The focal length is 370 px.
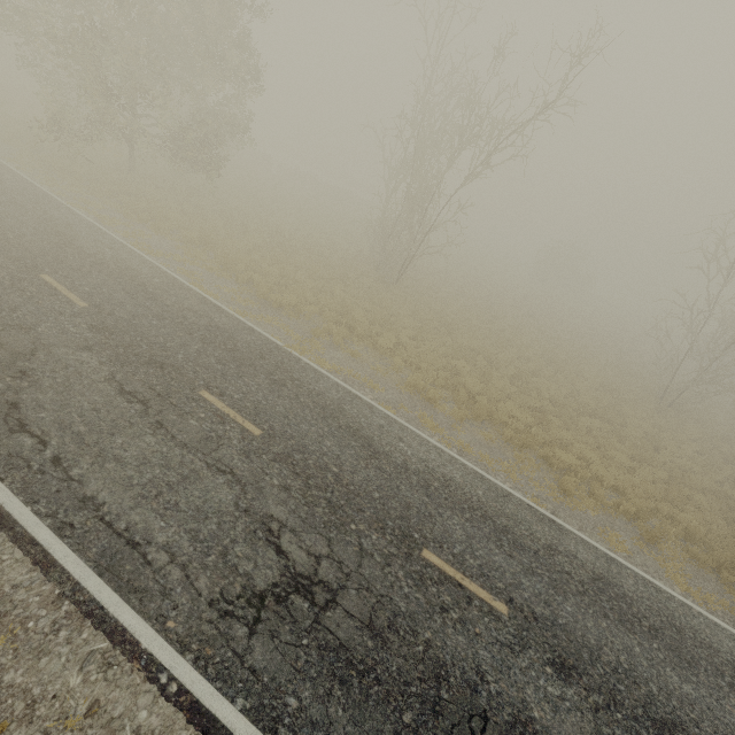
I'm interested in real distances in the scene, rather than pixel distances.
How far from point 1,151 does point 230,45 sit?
11731mm

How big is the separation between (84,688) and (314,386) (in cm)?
710

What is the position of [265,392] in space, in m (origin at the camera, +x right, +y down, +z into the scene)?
(-2.55, 0.62, 9.23)

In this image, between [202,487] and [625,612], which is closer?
[202,487]

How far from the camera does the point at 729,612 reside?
9.36m

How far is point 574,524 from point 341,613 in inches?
291

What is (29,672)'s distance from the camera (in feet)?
13.5

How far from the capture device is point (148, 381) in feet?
26.3

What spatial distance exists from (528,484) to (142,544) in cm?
963

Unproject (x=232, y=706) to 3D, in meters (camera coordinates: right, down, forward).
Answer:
(-1.61, 4.05, 4.39)

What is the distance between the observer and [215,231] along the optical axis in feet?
58.0

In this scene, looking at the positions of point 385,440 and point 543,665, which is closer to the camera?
point 543,665

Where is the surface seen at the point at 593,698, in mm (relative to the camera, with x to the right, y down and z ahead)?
(3653, 5364, 5949)

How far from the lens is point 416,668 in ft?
17.6

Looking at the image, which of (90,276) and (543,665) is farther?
(90,276)

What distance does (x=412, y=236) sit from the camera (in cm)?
2202

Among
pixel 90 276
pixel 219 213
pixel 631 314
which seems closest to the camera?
pixel 90 276

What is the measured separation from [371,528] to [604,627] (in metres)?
4.99

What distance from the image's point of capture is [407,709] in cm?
495

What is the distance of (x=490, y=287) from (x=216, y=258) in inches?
992

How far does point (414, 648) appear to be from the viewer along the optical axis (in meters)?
5.59

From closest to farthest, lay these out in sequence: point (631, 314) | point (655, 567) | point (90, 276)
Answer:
point (655, 567)
point (90, 276)
point (631, 314)

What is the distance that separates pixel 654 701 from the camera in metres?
6.31
